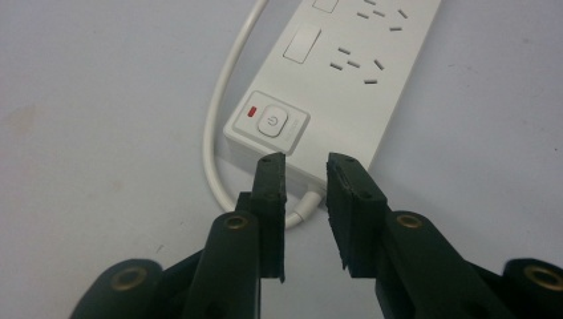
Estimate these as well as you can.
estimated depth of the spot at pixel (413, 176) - 18 centimetres.
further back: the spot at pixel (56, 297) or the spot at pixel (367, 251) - The spot at pixel (56, 297).
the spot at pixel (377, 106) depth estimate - 17 centimetres.
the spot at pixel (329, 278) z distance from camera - 17 centimetres.
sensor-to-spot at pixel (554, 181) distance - 18 centimetres.
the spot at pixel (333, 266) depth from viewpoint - 17 centimetres.
